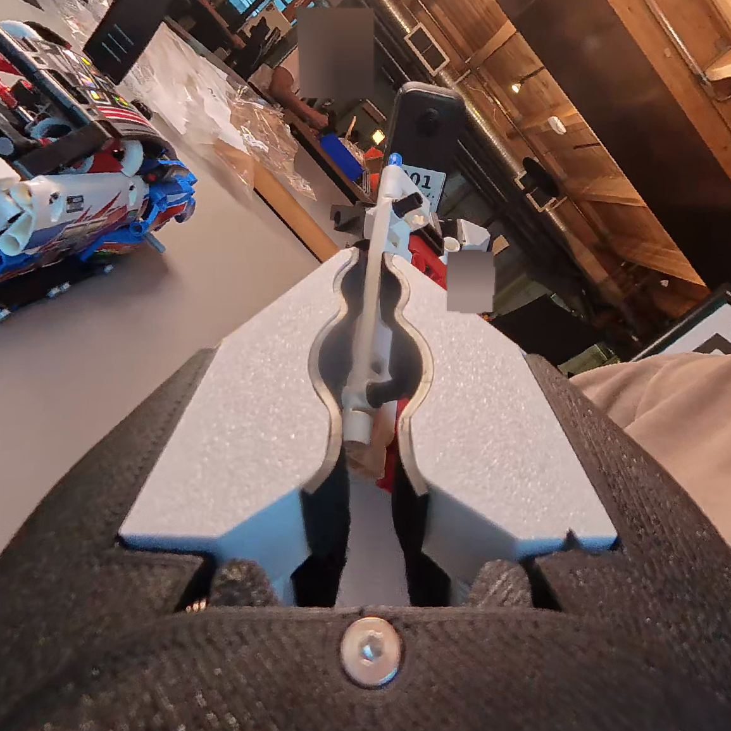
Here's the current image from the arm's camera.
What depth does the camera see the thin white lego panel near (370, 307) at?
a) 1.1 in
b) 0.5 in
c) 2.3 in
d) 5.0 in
d
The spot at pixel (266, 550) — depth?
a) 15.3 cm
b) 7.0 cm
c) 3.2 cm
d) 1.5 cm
b
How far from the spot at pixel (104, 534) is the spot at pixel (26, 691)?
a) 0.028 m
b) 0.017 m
b
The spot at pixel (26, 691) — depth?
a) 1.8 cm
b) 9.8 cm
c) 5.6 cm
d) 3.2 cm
c
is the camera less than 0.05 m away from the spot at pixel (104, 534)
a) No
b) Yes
a
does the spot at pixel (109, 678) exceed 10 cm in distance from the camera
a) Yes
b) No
b
